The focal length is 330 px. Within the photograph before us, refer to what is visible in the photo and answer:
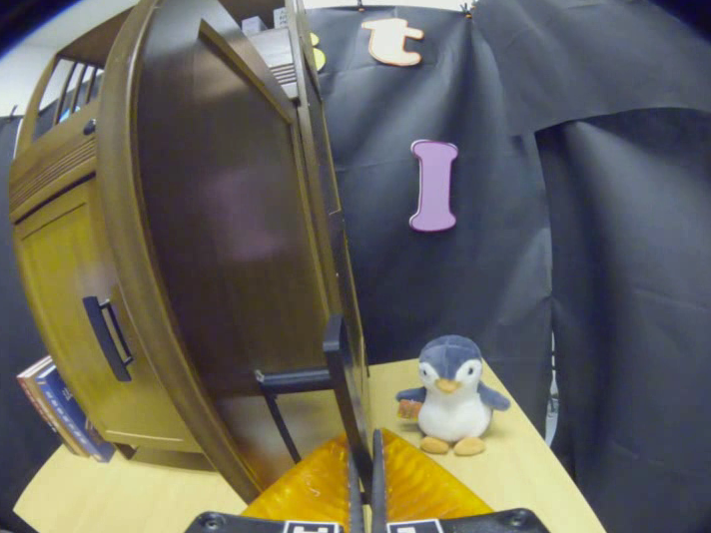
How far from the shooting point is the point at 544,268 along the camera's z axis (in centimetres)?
92.4

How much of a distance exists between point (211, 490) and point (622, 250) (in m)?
1.002

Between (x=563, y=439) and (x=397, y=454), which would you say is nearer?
(x=397, y=454)

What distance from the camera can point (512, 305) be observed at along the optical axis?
0.973m

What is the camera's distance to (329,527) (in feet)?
0.186

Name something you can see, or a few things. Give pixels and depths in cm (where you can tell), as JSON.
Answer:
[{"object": "plush penguin", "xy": [453, 395], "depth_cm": 45.3}, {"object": "door", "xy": [221, 243]}, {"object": "table", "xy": [121, 511]}]

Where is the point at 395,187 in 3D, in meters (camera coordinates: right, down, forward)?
(0.119, -0.273, 0.935)

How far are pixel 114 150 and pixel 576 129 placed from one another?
0.876 m

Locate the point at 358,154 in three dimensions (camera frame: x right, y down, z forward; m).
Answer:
(0.009, -0.384, 0.913)

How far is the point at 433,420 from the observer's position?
47.7cm

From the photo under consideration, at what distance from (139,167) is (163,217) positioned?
2.4 cm

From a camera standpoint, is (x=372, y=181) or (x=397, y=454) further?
(x=372, y=181)

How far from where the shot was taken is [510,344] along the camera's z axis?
98.5 cm

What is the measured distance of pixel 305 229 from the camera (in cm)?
35.4

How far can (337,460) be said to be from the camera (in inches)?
4.11

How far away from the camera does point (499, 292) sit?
3.230 ft

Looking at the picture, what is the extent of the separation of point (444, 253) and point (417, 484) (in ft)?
3.080
